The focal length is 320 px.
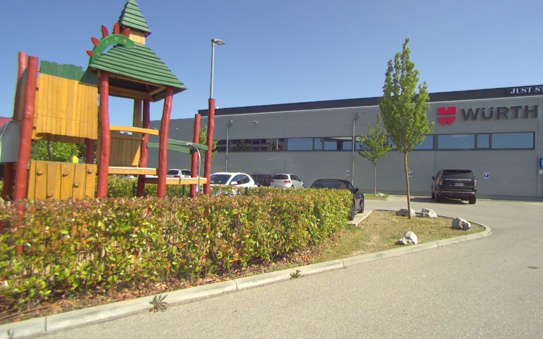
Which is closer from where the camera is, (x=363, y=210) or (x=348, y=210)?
(x=348, y=210)

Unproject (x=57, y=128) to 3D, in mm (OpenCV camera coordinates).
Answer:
(-3821, -695, 5643)

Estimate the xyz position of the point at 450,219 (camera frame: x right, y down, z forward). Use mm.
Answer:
(5183, 1396, 9193)

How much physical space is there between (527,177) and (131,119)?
25026mm

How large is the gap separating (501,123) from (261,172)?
18597mm

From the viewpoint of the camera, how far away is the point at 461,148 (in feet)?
75.8

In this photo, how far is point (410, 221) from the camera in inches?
385

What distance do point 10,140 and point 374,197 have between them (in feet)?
58.0

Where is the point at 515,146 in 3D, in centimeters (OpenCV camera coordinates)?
(1676, -149, 2189)

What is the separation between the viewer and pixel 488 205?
15767 millimetres

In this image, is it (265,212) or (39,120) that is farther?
(39,120)

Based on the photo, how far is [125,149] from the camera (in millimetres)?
7617

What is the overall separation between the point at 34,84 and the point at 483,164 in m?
25.6

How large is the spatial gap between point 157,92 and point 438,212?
1056 cm

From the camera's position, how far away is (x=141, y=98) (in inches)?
309

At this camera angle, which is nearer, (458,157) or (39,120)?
(39,120)

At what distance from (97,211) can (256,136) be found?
87.7 ft

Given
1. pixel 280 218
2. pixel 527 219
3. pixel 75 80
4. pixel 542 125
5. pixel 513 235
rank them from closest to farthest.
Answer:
pixel 280 218 < pixel 75 80 < pixel 513 235 < pixel 527 219 < pixel 542 125

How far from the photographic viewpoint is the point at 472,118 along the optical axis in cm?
2286

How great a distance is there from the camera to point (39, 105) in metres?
5.49

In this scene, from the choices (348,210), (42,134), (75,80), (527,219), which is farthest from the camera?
(527,219)

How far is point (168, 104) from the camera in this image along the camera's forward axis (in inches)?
270

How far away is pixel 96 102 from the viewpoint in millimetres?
5991
